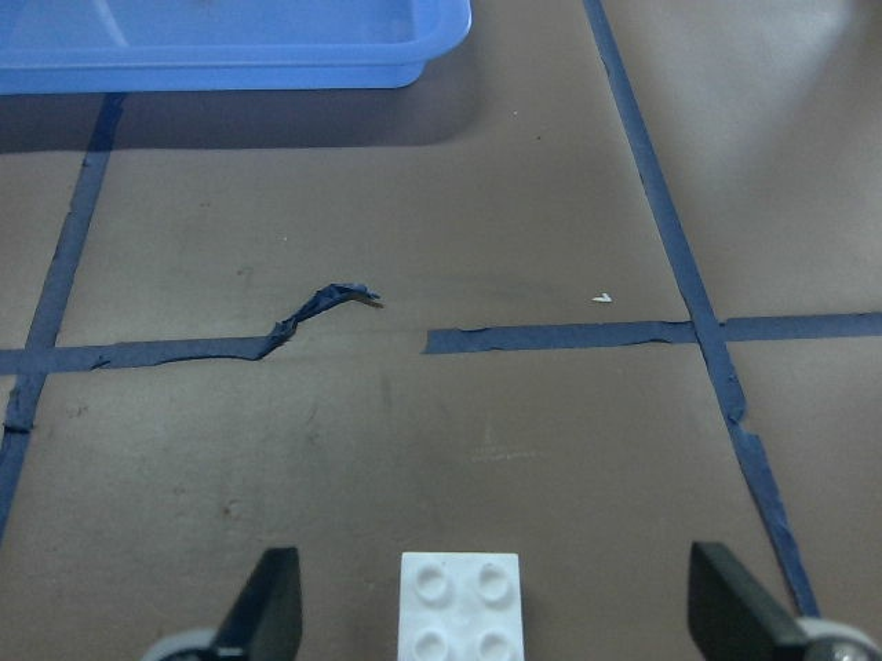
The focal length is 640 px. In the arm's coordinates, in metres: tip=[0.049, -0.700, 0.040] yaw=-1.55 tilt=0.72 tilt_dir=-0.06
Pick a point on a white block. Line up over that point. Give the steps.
White block: at (460, 598)
Where the gripper would land: (487, 571)
Error right in the image ≈ -0.007 m
Error up in the image ≈ -0.007 m
Image right, in the arm's axes = (cos(yaw), sin(yaw)) = (cos(-1.55), sin(-1.55)) = (0.021, -1.000)
Image up, in the arm's axes = (-sin(yaw), cos(yaw)) = (1.000, 0.021)
Move = error right · image right + error up · image up = -0.007 · (0.021, -1.000) + (-0.007) · (1.000, 0.021) = (-0.007, 0.007) m
Goal = tip + move = (0.049, -0.700) + (-0.007, 0.007) = (0.042, -0.693) m
Length of the move = √((-0.007)² + 0.007²) = 0.010 m
Lined up to begin with (within 0.02 m)? 0.010 < 0.02, so yes
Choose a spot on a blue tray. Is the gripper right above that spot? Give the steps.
Blue tray: at (237, 54)
Where the gripper would land: (487, 571)
Error right in the image ≈ -0.093 m
Error up in the image ≈ 0.199 m
Image right, in the arm's axes = (cos(yaw), sin(yaw)) = (cos(-1.55), sin(-1.55)) = (0.021, -1.000)
Image up, in the arm's axes = (-sin(yaw), cos(yaw)) = (1.000, 0.021)
Move = error right · image right + error up · image up = -0.093 · (0.021, -1.000) + 0.199 · (1.000, 0.021) = (0.197, 0.097) m
Goal = tip + move = (0.049, -0.700) + (0.197, 0.097) = (0.246, -0.603) m
Length of the move = √(0.197² + 0.097²) = 0.220 m
Lined up (within 0.02 m)? 0.220 ≥ 0.02, so no
